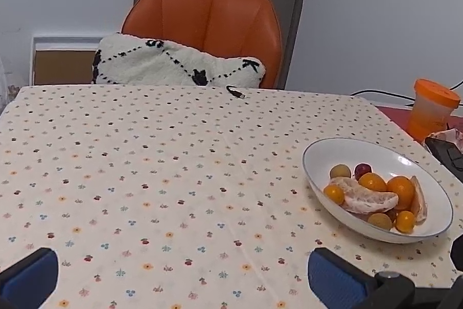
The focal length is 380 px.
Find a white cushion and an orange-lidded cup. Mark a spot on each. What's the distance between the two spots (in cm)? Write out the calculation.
White cushion: pixel (179, 65), depth: about 100.1 cm
Orange-lidded cup: pixel (434, 108), depth: about 59.7 cm
Gap in the image plane: about 50.8 cm
Depth gap = 100.1 - 59.7 = 40.4 cm
Straight-line distance = sqrt(gap in the image plane^2 + depth gap^2) = sqrt(50.8^2 + 40.4^2) = 64.9 cm
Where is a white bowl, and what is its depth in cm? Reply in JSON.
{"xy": [439, 223], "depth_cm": 36.7}
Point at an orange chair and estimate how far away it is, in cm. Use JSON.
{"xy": [207, 24], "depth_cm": 109.5}
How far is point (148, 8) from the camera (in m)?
1.051
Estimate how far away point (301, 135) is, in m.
0.568
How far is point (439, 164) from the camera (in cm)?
52.3
